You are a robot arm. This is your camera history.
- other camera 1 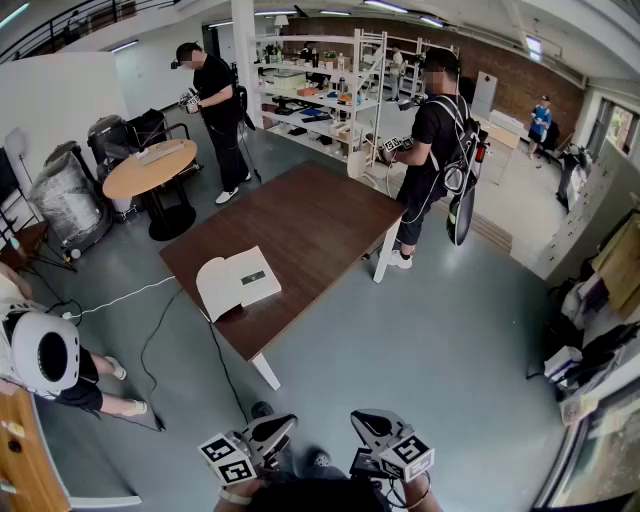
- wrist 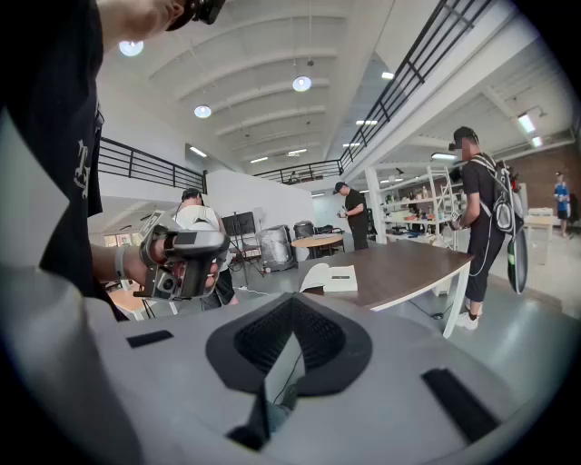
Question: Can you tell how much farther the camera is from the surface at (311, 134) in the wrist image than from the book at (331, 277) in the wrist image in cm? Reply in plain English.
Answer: It's 623 cm deeper.

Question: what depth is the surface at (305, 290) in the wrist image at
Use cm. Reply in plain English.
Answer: The surface at (305, 290) in the wrist image sits about 76 cm away.

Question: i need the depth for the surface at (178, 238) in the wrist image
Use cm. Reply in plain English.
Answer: The camera is 17 cm from the surface at (178, 238) in the wrist image.

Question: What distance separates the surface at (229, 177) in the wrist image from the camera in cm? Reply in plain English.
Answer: Approximately 481 cm.

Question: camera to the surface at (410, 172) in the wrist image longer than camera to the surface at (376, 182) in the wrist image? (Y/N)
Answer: Y

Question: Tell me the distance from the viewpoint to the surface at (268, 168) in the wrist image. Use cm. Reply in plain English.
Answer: Maybe 888 cm.

